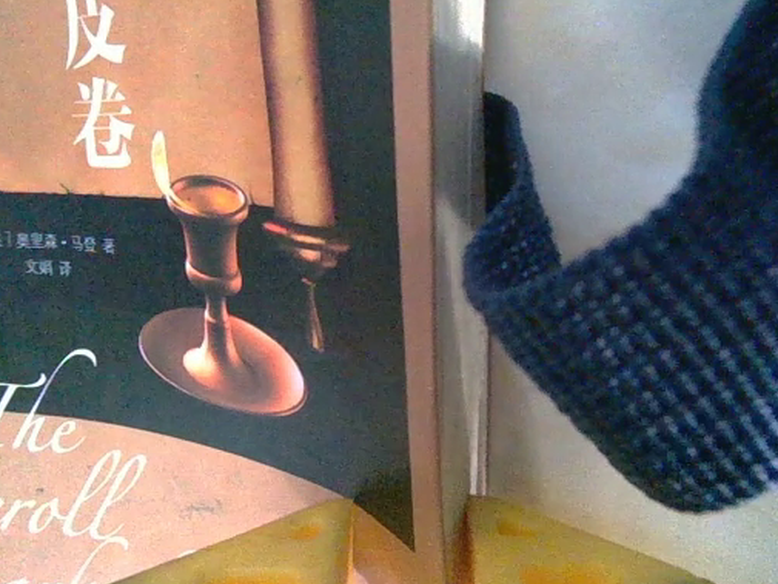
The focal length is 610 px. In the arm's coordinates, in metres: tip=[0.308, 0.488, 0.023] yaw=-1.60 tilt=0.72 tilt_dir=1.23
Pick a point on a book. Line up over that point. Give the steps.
Book: at (194, 162)
Going straight down, the gripper lands at: (406, 528)
Offset right in the picture: about -0.032 m
Offset up in the picture: about 0.055 m
Picture right, in the arm's axes = (cos(yaw), sin(yaw)) = (cos(-1.60), sin(-1.60)) = (-0.029, -1.000)
Picture up, in the arm's axes = (-sin(yaw), cos(yaw)) = (1.000, -0.029)
Move = offset right * picture right + offset up * picture up = -0.032 * (-0.029, -1.000) + 0.055 * (1.000, -0.029) = (0.056, 0.030) m
New position = tip + move = (0.308, 0.488) + (0.056, 0.030) = (0.364, 0.518) m
Length of the move = sqrt(0.056^2 + 0.030^2) = 0.064 m
Lined up before the move (within 0.02 m)? 0.064 >= 0.02, so no
